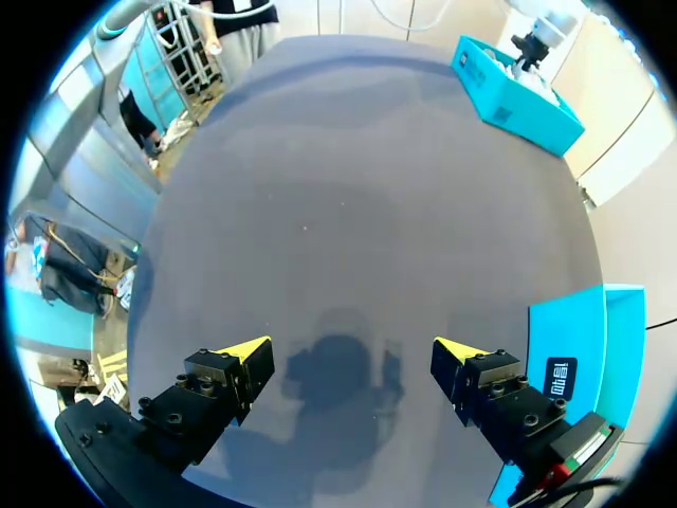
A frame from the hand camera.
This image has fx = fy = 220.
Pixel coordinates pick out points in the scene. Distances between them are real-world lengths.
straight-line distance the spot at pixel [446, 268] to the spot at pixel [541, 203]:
28 cm
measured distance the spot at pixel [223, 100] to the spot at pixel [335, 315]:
57 cm
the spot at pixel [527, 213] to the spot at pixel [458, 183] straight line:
15 cm
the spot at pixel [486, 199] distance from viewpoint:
30 cm
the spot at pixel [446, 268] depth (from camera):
27 cm
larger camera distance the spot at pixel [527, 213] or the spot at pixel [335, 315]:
the spot at pixel [527, 213]
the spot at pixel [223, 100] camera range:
38 cm
